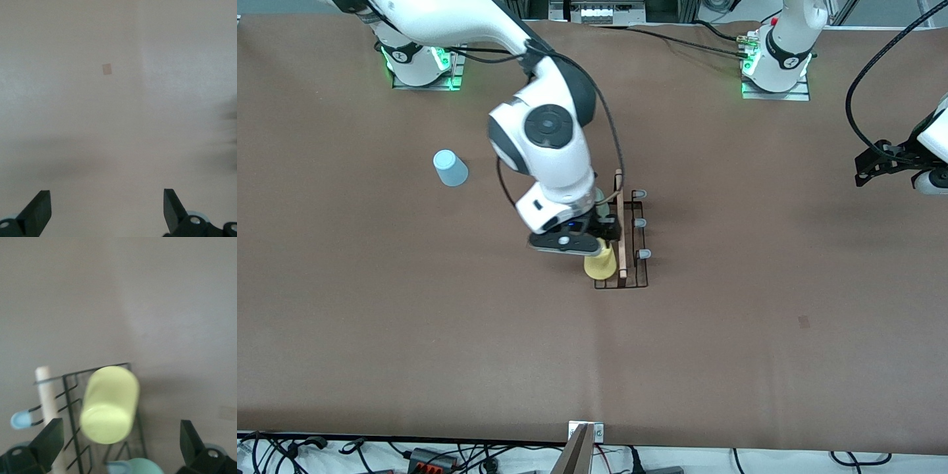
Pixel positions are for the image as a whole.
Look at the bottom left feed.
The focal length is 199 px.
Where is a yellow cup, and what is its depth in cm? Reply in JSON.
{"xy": [109, 404], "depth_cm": 18.9}
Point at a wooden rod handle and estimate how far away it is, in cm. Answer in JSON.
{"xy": [48, 402], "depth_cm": 20.4}
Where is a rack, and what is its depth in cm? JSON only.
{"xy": [65, 390], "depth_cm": 37.5}
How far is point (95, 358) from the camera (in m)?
0.379
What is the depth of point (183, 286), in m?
0.358
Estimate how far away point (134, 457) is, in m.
0.367
